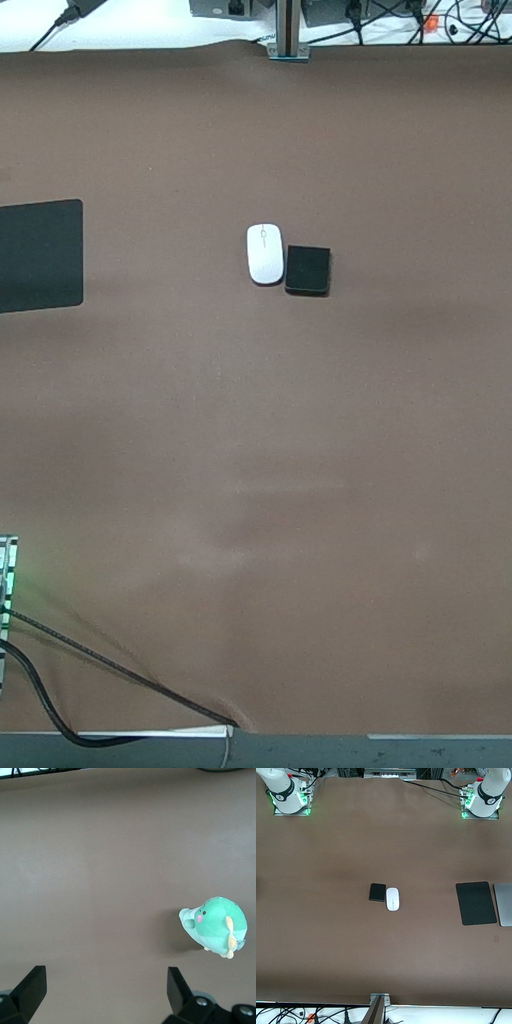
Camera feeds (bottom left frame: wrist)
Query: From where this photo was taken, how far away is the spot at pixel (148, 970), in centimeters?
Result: 61.2
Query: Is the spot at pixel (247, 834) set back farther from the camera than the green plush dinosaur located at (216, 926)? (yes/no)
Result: Yes
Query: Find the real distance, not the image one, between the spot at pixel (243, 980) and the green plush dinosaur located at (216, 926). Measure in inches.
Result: 11.9
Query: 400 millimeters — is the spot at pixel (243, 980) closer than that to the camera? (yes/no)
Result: No
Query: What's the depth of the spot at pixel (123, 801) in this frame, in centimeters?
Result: 59.1
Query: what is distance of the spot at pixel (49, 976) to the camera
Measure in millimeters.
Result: 616
